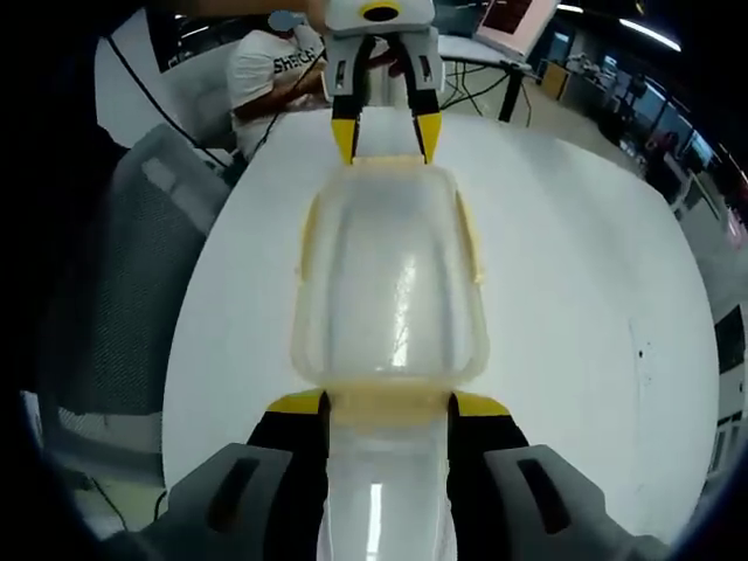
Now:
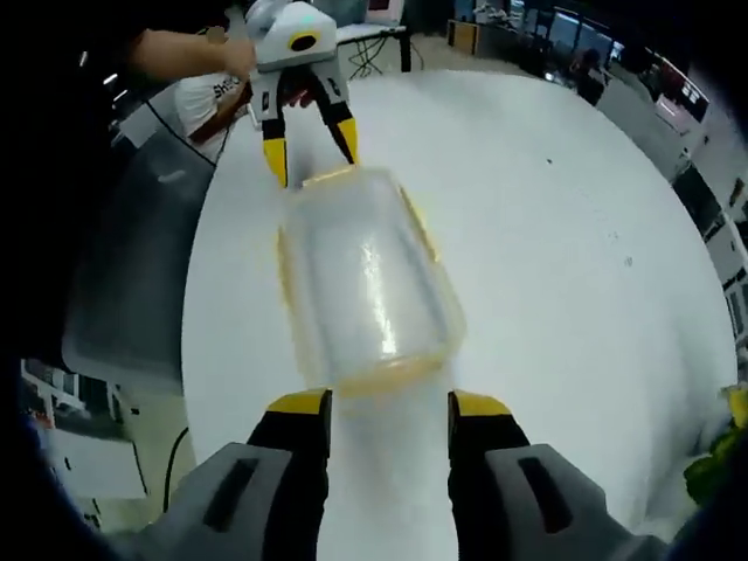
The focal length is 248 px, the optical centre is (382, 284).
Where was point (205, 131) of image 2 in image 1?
[251, 110]
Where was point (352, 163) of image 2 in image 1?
moved
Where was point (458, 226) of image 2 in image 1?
hidden
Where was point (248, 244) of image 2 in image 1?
[240, 385]
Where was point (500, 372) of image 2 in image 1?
out of view
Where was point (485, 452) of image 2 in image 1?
on the gripper
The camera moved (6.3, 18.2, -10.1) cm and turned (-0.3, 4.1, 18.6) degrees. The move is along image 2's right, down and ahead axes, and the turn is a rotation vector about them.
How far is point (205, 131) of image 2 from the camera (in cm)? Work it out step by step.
Match in image 1: (251, 110)
Lens distortion: too large to triangulate
Depth by eye ≈ 61.5 cm
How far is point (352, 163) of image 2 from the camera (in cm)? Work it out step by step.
Match in image 1: it moved, so can't triangulate
Depth by eye ≈ 23.1 cm
